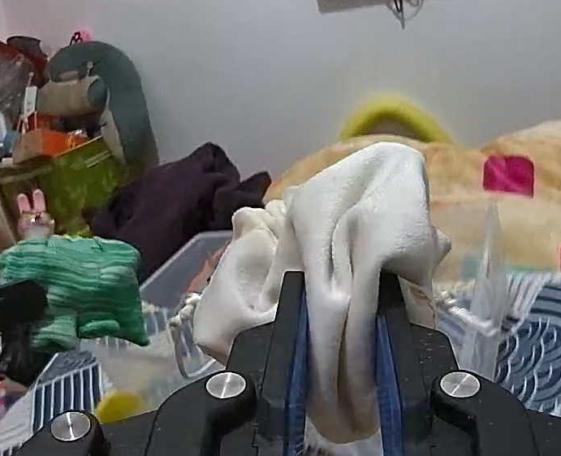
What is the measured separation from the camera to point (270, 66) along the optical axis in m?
1.66

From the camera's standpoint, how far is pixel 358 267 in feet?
0.35

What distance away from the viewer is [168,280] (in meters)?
0.41

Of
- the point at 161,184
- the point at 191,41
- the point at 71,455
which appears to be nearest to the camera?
the point at 71,455

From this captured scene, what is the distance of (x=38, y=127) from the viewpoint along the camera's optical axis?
167.2cm

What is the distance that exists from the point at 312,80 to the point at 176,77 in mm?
532

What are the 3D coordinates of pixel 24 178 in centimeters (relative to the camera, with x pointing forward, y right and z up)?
(161.5, -91.1, 15.0)

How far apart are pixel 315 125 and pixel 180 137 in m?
0.55

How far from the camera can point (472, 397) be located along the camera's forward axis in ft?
0.24

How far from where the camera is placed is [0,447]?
35.3 cm

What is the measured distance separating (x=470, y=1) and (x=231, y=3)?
805 millimetres

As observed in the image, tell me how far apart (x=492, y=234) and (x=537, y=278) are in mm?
77

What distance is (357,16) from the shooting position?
58.51 inches

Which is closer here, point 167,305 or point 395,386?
point 395,386

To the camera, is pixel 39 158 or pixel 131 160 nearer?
pixel 39 158

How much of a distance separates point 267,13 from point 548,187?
119.9 cm

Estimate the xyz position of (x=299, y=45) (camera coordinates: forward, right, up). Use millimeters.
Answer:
(1596, 56, 602)

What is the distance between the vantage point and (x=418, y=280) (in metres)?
0.11

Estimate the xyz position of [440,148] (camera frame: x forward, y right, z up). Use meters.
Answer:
(0.844, 0.280, 0.137)

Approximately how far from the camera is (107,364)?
0.32m

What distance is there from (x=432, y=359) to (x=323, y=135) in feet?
5.47

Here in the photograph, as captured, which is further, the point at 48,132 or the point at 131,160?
the point at 131,160

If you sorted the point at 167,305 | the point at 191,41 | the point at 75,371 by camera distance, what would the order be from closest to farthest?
the point at 167,305 < the point at 75,371 < the point at 191,41
